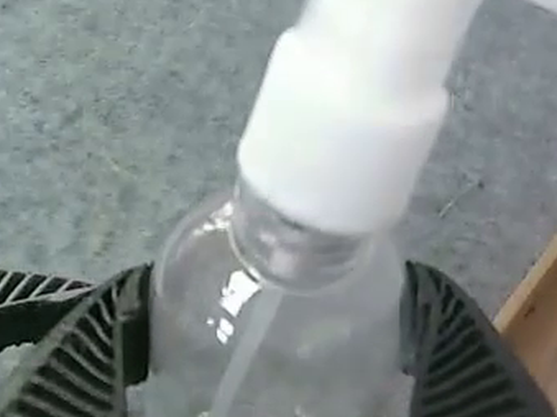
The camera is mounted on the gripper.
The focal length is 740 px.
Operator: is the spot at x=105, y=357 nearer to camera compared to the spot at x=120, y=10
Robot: Yes.
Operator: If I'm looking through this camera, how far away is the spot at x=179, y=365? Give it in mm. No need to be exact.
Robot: Approximately 123 millimetres.
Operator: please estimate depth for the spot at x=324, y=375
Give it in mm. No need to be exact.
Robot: Approximately 119 millimetres.
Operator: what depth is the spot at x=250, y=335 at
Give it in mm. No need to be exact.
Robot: Approximately 114 millimetres.
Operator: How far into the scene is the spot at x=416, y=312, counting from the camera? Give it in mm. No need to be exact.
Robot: Approximately 119 millimetres.
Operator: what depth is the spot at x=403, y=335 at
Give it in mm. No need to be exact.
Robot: Approximately 125 millimetres.
